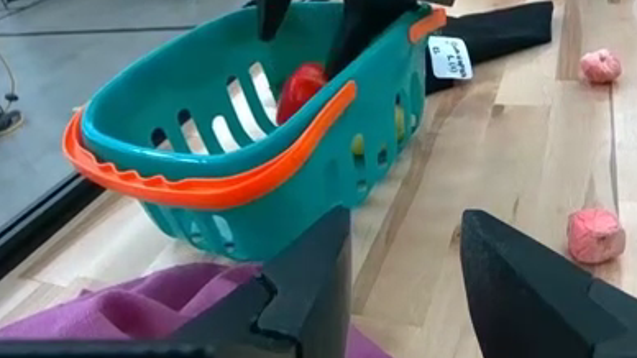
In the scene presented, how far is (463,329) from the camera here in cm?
25.0

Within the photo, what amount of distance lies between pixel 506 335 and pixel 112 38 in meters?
4.189

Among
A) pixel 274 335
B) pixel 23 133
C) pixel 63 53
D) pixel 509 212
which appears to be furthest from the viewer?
pixel 63 53

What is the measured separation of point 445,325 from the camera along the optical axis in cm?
25.5

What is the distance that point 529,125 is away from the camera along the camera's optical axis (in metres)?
0.380

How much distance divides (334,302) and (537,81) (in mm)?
408

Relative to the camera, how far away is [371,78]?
0.287 meters

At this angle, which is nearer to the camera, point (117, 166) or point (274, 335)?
point (274, 335)

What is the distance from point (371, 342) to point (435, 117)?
0.749 feet

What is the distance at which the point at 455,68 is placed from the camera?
44.7cm

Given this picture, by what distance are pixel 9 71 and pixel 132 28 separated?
84.7 centimetres

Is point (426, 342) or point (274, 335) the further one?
point (426, 342)

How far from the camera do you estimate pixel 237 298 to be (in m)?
0.070

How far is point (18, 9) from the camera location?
500.6cm

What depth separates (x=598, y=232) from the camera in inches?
10.00

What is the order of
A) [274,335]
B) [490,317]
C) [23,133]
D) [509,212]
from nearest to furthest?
1. [274,335]
2. [490,317]
3. [509,212]
4. [23,133]

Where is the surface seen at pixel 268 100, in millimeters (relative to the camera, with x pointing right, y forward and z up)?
(-42, 454, 67)

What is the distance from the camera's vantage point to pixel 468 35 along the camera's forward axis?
0.507m

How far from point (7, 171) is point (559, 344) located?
2.952m

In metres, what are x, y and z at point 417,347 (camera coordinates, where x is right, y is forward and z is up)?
(0.046, 0.249, -0.077)

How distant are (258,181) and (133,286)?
0.362 ft

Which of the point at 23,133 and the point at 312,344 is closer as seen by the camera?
the point at 312,344

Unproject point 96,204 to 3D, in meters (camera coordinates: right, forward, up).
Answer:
(-0.169, 0.423, -0.019)
